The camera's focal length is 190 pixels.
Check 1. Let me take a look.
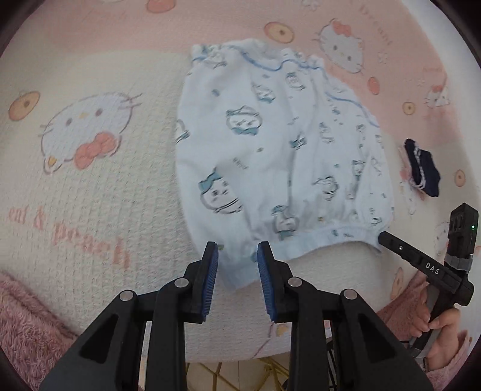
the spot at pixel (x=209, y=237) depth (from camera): 13.3cm.
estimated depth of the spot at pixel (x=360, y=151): 23.2cm.
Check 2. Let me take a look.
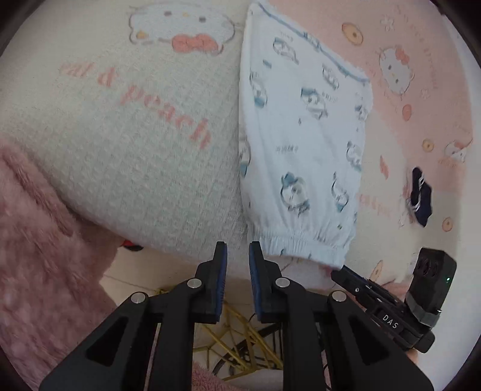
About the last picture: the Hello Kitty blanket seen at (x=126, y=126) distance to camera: 13.7cm.
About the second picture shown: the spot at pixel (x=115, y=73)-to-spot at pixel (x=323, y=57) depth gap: 13.2cm.
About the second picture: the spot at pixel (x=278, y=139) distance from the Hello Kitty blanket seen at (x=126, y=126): 15.9cm.
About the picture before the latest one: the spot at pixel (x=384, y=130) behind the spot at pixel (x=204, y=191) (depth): 19.7cm.
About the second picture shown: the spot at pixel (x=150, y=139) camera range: 14.7cm.
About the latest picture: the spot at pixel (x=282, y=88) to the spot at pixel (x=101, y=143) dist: 22.1cm.
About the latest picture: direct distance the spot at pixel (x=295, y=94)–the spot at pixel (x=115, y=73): 22.6cm.
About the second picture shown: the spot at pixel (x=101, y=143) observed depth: 12.7cm.
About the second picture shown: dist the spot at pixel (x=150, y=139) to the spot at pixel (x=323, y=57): 36.1cm.
